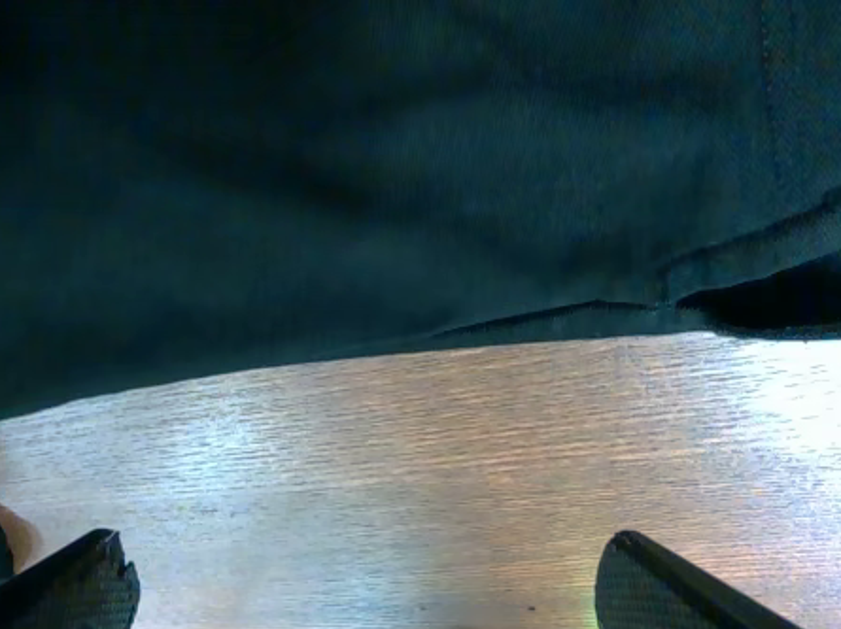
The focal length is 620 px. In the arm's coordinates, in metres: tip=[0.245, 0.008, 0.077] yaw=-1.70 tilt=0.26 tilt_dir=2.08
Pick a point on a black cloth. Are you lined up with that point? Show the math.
Black cloth: pixel (110, 197)
Spot straight below the gripper: (430, 303)
Gap right in the image: about -0.090 m
Gap up in the image: about 0.021 m
Image right, in the arm's axes = (cos(yaw), sin(yaw)) = (cos(-1.70), sin(-1.70)) = (-0.129, -0.992)
Image up, in the arm's axes = (-sin(yaw), cos(yaw)) = (0.992, -0.129)
Move = gap right * image right + gap up * image up = -0.090 * (-0.129, -0.992) + 0.021 * (0.992, -0.129) = (0.032, 0.087) m
Target = tip + move = (0.245, 0.008) + (0.032, 0.087) = (0.277, 0.095) m
Length of the move = sqrt(0.032^2 + 0.087^2) = 0.093 m
Lined up (within 0.02 m)? 0.093 >= 0.02, so no
